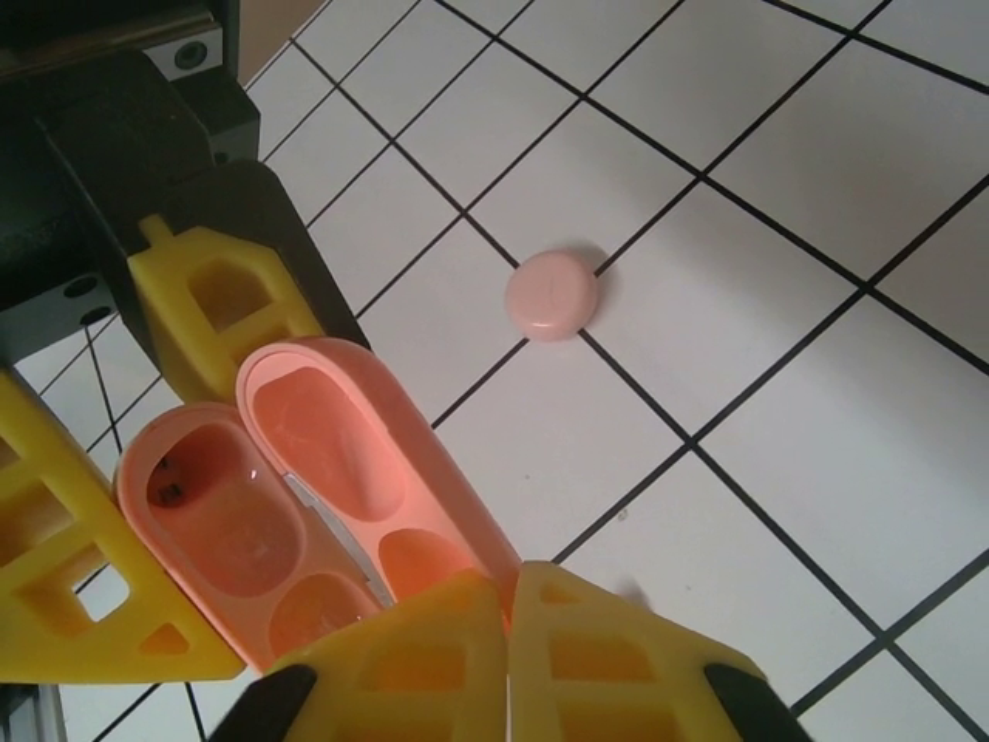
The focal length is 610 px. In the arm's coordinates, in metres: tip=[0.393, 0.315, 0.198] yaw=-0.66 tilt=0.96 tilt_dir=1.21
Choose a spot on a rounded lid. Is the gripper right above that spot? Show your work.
Rounded lid: pixel (333, 441)
Going straight down, the gripper lands at: (687, 635)
Offset right in the image ≈ -0.020 m
Offset up in the image ≈ 0.022 m
Image right, in the arm's axes = (cos(yaw), sin(yaw)) = (cos(-0.66), sin(-0.66)) = (0.790, -0.613)
Image up, in the arm's axes = (-sin(yaw), cos(yaw)) = (0.613, 0.790)
Move = offset right * image right + offset up * image up = -0.020 * (0.790, -0.613) + 0.022 * (0.613, 0.790) = (-0.002, 0.030) m
Goal = tip + move = (0.393, 0.315) + (-0.002, 0.030) = (0.391, 0.345) m
Distance to move = sqrt((-0.002)^2 + 0.030^2) = 0.030 m
Lined up (within 0.02 m)? 0.030 >= 0.02, so no
